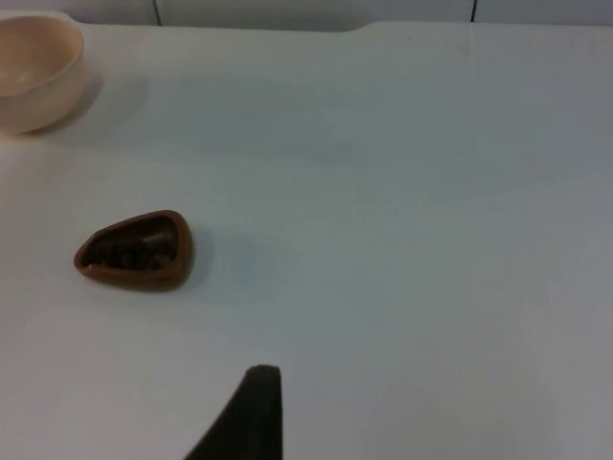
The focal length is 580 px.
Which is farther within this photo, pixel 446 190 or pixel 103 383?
pixel 446 190

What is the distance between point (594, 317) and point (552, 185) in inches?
5.61

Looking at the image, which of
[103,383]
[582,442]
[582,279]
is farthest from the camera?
[582,279]

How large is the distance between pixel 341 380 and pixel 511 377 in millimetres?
120

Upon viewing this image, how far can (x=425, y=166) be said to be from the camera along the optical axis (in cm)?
56.0

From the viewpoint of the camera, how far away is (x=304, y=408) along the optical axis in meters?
0.408

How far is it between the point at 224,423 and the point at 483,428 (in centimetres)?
34.2

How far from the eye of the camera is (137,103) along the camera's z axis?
64.4 cm

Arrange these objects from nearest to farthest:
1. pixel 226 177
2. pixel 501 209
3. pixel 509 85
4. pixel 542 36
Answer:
1. pixel 501 209
2. pixel 226 177
3. pixel 509 85
4. pixel 542 36

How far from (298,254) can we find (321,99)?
0.713 ft

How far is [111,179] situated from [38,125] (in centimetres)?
10.1

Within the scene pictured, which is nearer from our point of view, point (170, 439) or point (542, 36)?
point (170, 439)

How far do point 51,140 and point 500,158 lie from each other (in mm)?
452

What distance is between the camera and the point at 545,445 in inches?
15.15

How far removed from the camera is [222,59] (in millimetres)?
691

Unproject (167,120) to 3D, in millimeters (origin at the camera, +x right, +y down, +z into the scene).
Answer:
(-147, -135, 623)

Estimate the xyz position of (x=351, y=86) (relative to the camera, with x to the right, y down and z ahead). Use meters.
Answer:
(0.051, -0.177, 0.647)

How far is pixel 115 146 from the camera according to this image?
0.599 metres

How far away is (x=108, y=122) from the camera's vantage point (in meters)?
0.625

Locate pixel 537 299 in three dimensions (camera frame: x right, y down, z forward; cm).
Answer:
(18.1, 4.1, 45.7)

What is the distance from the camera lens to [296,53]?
693mm

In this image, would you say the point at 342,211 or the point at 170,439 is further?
the point at 342,211

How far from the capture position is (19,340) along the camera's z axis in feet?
1.494
